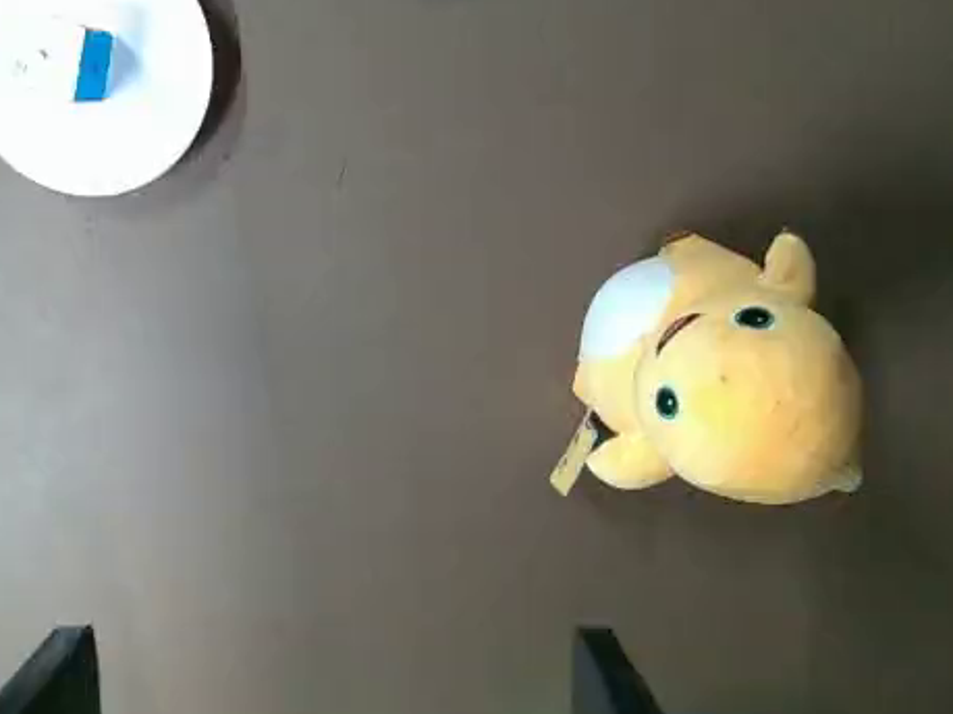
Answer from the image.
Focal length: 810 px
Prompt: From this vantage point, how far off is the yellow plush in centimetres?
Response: 39.4

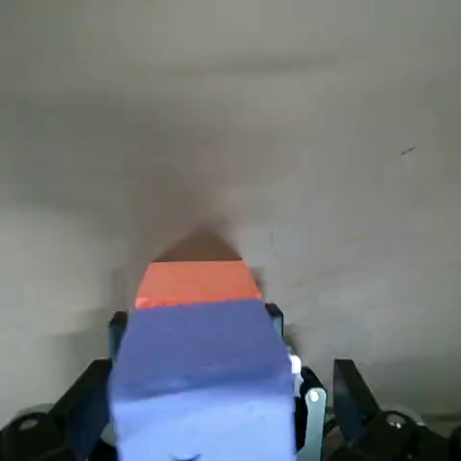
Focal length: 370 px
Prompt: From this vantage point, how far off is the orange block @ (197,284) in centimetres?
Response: 18.6

